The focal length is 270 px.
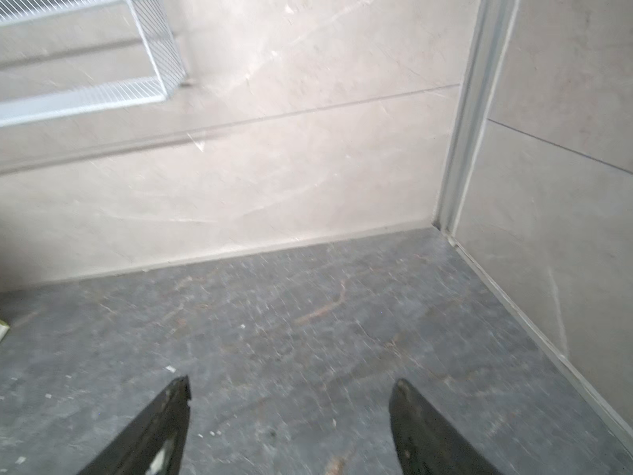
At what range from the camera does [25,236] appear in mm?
462

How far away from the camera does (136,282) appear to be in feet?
1.55

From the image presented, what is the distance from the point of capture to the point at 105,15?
32.3 cm

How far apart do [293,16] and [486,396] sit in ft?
1.63

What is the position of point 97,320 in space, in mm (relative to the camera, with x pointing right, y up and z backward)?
(-371, -131, -414)

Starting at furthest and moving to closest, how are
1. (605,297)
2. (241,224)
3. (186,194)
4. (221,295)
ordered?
1. (241,224)
2. (186,194)
3. (221,295)
4. (605,297)

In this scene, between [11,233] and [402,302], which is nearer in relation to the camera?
[402,302]

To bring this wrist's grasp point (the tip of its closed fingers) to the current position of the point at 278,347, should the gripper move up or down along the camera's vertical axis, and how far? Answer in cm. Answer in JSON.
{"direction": "down", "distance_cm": 9.2}

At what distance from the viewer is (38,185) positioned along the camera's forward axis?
41.9 cm

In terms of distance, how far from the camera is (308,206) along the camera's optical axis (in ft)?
1.72

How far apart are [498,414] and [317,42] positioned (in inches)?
18.90

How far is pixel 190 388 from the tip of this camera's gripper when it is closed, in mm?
305

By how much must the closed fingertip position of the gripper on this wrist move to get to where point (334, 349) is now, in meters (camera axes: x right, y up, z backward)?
(0.033, -0.090, -0.265)

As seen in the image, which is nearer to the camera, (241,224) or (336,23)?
(336,23)

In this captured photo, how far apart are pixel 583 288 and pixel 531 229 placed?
0.291ft

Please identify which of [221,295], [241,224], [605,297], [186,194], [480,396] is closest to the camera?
[480,396]

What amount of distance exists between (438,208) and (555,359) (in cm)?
29.5

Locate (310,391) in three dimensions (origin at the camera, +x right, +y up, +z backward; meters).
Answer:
(-0.008, -0.173, -0.318)

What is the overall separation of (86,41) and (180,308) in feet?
1.26

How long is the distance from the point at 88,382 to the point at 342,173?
1.619 feet

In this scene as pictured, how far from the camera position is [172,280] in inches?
18.69

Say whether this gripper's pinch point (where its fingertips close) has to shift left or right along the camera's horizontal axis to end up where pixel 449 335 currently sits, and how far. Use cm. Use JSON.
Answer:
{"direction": "right", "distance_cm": 18.3}

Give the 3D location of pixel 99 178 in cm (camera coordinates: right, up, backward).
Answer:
(-38.0, 9.7, -43.0)

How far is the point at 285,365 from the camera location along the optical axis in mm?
343

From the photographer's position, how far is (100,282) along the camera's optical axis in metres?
0.48

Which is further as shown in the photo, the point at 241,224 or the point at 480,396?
the point at 241,224

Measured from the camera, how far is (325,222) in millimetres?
550
